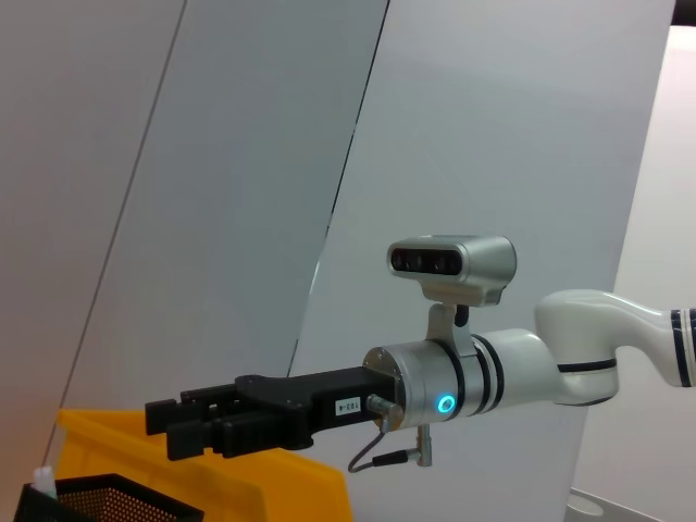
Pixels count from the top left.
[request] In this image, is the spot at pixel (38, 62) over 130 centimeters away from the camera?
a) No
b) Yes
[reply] a) No
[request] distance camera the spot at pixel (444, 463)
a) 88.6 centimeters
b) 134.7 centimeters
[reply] a) 88.6 centimeters
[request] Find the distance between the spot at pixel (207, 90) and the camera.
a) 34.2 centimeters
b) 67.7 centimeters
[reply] b) 67.7 centimeters
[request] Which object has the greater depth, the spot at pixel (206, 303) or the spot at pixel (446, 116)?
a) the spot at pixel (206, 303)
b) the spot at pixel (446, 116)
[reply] b) the spot at pixel (446, 116)
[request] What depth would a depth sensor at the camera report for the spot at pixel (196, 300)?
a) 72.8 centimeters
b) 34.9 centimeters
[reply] a) 72.8 centimeters
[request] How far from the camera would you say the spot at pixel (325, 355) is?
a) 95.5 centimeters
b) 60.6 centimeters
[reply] a) 95.5 centimeters
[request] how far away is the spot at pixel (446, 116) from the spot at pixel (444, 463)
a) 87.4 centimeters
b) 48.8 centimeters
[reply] b) 48.8 centimeters
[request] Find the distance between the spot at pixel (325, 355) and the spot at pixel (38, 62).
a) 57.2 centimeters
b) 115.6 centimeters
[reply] a) 57.2 centimeters
